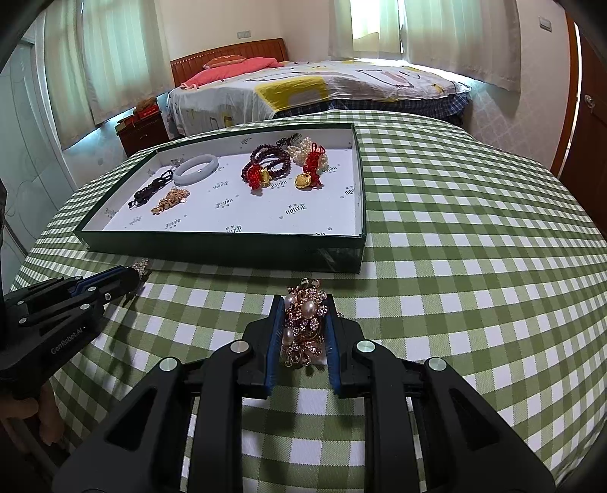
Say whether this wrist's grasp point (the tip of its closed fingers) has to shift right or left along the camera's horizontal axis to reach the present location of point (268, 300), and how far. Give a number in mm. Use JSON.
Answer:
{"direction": "left", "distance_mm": 24}

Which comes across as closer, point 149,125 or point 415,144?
point 415,144

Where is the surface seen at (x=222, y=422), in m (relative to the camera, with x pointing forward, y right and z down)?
(0.044, -0.021, 0.046)

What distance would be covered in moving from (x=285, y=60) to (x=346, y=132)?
9.284 ft

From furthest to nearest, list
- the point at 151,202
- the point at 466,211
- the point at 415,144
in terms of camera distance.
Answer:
the point at 415,144 > the point at 151,202 > the point at 466,211

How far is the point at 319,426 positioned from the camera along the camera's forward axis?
9.0 centimetres

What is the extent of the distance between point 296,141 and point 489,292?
0.921ft

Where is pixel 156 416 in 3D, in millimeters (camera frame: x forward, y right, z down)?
(41, -40, 47)

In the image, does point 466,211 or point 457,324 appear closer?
point 457,324

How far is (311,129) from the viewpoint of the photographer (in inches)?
11.04

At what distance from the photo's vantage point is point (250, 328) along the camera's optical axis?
0.092 m

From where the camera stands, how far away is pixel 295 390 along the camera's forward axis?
0.105 m

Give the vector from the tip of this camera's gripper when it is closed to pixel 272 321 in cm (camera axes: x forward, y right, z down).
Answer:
(-3.3, -1.5, -0.4)

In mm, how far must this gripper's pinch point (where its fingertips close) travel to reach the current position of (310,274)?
33

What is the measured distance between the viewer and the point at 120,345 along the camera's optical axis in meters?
0.124

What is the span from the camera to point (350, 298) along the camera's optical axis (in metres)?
0.142

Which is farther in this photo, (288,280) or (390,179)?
(390,179)

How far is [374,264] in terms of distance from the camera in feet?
0.518

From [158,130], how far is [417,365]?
2.348m

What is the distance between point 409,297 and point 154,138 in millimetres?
2326

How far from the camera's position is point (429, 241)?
0.549 ft

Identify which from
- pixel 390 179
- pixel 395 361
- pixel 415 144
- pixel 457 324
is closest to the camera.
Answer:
pixel 395 361

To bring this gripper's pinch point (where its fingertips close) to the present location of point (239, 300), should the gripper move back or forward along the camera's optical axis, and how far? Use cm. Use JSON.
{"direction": "forward", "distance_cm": 1.9}

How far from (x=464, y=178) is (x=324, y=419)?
287 millimetres

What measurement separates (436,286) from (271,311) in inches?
4.32

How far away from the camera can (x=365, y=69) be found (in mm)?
885

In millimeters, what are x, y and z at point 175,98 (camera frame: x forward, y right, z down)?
(1442, -1065, -1209)
